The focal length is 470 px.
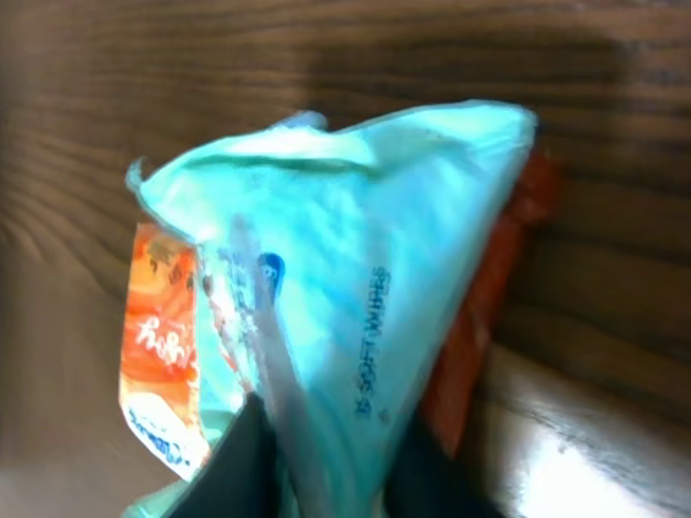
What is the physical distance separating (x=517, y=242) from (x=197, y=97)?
4.67 inches

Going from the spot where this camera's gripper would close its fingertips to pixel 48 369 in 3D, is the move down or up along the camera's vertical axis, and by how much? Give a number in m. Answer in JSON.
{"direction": "down", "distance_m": 0.030}

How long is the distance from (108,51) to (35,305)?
160 mm

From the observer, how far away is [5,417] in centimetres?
31.9

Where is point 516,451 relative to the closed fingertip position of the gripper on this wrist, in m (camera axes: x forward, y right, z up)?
(0.011, 0.044, -0.008)

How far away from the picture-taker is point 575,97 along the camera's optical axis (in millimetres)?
93

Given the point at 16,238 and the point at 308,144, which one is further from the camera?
the point at 16,238

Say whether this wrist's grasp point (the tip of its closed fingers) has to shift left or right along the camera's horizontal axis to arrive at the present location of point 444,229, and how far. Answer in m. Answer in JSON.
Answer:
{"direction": "right", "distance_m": 0.022}

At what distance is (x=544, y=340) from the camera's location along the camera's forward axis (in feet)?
0.329

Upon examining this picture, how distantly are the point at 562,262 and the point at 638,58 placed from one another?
40mm

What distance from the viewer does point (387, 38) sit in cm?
11.5

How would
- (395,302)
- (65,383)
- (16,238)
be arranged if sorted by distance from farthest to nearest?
(16,238), (65,383), (395,302)

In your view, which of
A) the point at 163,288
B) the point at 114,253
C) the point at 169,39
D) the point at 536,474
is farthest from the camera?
the point at 114,253

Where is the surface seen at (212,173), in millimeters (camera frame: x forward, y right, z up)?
(91, -27, 17)

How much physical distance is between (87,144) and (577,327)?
8.43 inches

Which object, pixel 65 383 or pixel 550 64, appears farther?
pixel 65 383

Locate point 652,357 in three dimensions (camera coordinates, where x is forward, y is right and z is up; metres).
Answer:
(0.089, 0.057, -0.018)

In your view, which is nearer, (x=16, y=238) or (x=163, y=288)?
(x=163, y=288)

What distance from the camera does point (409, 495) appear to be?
63 millimetres

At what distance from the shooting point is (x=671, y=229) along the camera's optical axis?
86 mm

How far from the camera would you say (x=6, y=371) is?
0.308 m

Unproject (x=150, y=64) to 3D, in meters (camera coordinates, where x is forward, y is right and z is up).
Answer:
(0.175, -0.075, 0.075)

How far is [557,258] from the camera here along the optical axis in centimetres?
9.8

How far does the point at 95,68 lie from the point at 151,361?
0.472 feet

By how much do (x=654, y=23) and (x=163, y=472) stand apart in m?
0.218

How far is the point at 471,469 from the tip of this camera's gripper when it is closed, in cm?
4.3

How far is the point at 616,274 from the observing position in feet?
0.301
